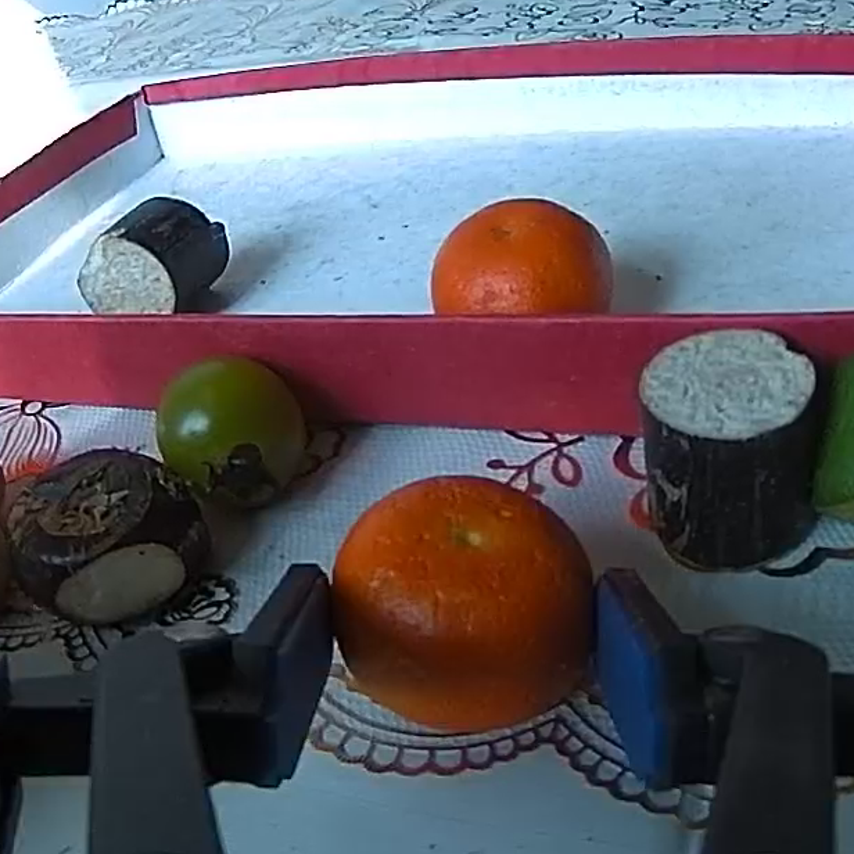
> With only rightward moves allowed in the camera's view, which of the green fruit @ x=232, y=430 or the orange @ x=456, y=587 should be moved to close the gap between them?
the green fruit
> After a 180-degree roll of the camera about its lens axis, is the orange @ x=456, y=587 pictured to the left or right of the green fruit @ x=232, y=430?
left
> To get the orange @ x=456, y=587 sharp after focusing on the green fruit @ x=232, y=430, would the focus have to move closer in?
yes
